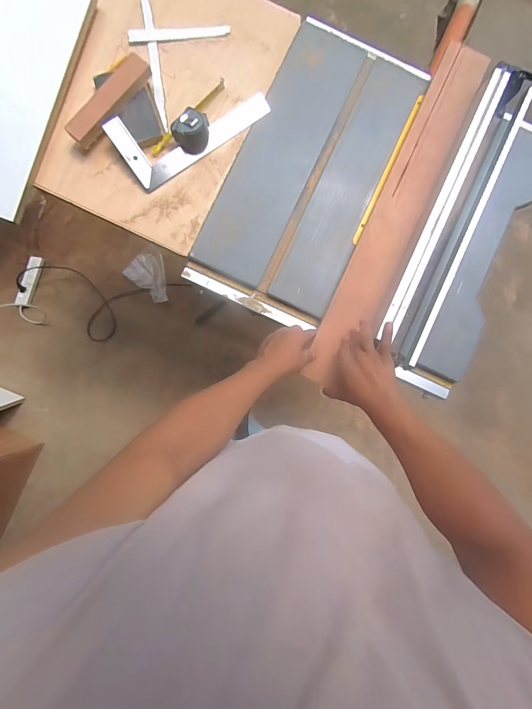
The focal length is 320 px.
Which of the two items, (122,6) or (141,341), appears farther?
(141,341)

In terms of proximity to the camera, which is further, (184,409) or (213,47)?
(213,47)

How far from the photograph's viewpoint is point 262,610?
0.585 feet

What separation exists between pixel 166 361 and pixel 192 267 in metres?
0.91

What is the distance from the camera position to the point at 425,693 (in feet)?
0.55

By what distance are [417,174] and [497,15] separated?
1822mm

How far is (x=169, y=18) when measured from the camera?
658 mm

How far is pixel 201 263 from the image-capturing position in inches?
25.51

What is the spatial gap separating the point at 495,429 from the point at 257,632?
1.80 meters

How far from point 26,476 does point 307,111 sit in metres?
1.55

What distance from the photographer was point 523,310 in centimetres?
156.1

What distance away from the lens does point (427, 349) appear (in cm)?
68.7

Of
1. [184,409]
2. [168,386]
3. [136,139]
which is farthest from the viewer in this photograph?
[168,386]

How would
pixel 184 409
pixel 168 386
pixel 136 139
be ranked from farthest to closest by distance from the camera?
pixel 168 386 > pixel 136 139 > pixel 184 409

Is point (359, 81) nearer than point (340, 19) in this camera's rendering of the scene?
Yes

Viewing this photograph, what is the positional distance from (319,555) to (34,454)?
144.3 cm

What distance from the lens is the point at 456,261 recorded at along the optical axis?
0.59 m

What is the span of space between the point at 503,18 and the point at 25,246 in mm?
2580

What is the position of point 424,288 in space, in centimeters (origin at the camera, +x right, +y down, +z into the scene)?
(33.0, -13.8, 66.2)

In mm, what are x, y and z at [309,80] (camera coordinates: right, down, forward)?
(90, -565, 656)

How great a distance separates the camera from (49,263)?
1457mm

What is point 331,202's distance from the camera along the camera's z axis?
65.8cm

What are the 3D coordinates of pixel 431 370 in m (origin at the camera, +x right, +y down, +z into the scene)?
(0.340, 0.032, 0.653)
